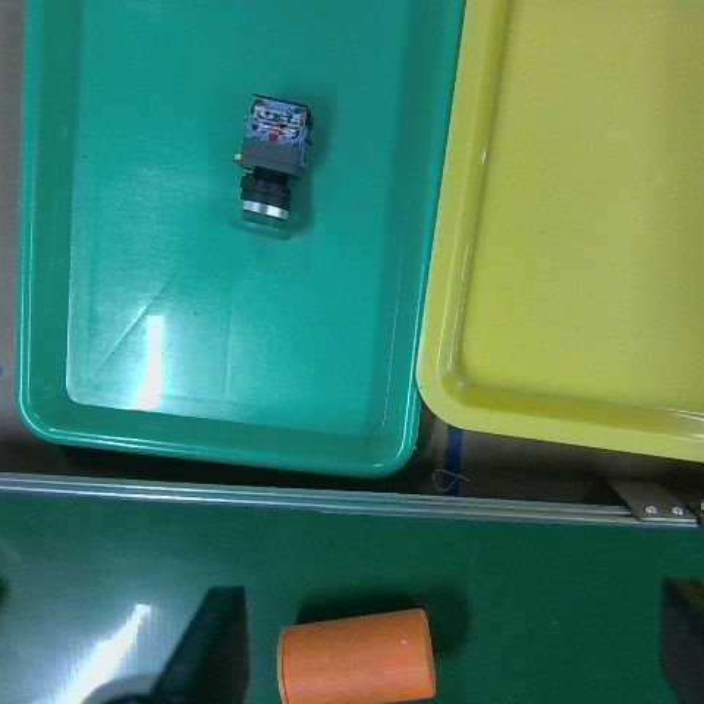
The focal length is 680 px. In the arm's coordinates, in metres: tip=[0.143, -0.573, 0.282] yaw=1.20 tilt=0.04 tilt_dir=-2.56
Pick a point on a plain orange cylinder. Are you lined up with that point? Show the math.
Plain orange cylinder: pixel (358, 654)
Where the gripper would land: (434, 414)
Error right in the picture ≈ -0.044 m
Error up in the picture ≈ -0.119 m
Picture right, in the arm's axes = (cos(yaw), sin(yaw)) = (cos(1.20), sin(1.20)) = (0.362, 0.932)
Picture up, in the arm's axes = (-sin(yaw), cos(yaw)) = (-0.932, 0.362)
Move = error right * picture right + error up * picture up = -0.044 * (0.362, 0.932) + (-0.119) * (-0.932, 0.362) = (0.095, -0.084) m
Target = tip + move = (0.143, -0.573) + (0.095, -0.084) = (0.238, -0.657) m
Distance to move = sqrt(0.095^2 + (-0.084)^2) = 0.127 m
Lined up (within 0.02 m)? 0.127 >= 0.02, so no
